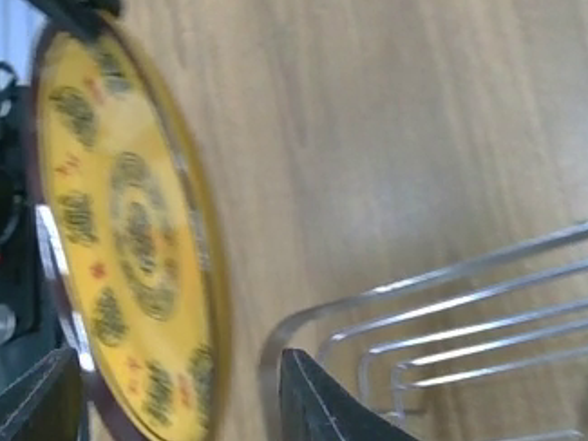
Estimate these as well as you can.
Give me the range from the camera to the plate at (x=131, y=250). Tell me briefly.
243 millimeters, roughly.
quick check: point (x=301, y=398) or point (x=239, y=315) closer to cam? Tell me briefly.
That's point (x=301, y=398).
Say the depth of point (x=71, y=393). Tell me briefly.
128 millimeters from the camera.
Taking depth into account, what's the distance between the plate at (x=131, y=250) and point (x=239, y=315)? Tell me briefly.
It's about 172 millimeters.
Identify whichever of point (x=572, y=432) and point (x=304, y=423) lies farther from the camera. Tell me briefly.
It would be point (x=572, y=432).
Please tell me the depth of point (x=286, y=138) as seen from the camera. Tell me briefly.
I'd estimate 420 millimeters.
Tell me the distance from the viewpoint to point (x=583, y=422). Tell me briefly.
262 millimeters, roughly.
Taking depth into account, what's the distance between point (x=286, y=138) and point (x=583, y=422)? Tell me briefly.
226 millimeters or so.
